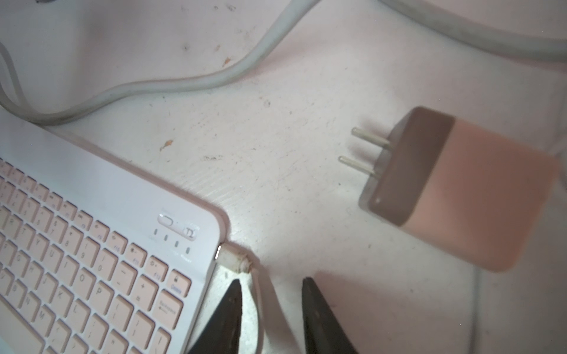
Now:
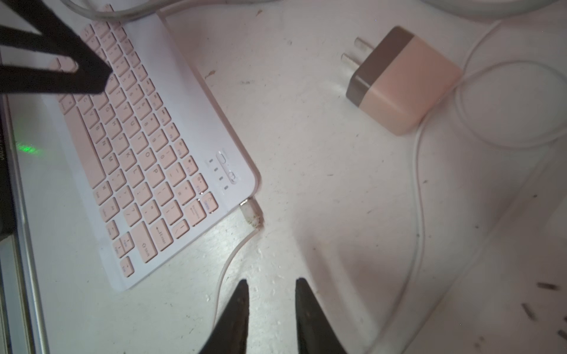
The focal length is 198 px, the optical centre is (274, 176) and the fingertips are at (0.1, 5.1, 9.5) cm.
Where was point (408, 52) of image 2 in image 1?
[456, 147]
